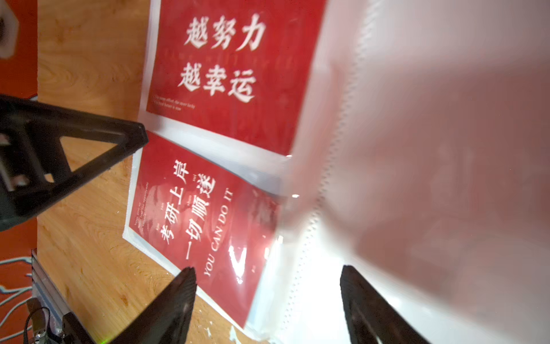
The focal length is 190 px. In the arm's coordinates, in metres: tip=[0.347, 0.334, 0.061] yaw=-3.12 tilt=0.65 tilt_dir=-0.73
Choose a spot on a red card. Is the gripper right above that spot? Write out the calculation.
Red card: pixel (203, 216)
Spot straight below the gripper: (301, 245)
Offset right in the image ~ -0.079 m
Offset up in the image ~ 0.012 m
Image right, in the arm's axes = (cos(yaw), sin(yaw)) = (cos(-3.12), sin(-3.12)) = (-1.000, -0.022)
Image up, in the arm's axes = (-sin(yaw), cos(yaw)) = (0.022, -1.000)
Move = offset right * image right + offset up * image up = -0.079 * (-1.000, -0.022) + 0.012 * (0.022, -1.000) = (0.079, -0.010) m
Goal = tip + move = (0.347, 0.334) + (0.079, -0.010) = (0.426, 0.324) m
Length of the move = sqrt(0.079**2 + (-0.010)**2) = 0.080 m
Lined up (within 0.02 m)? 0.080 >= 0.02, so no
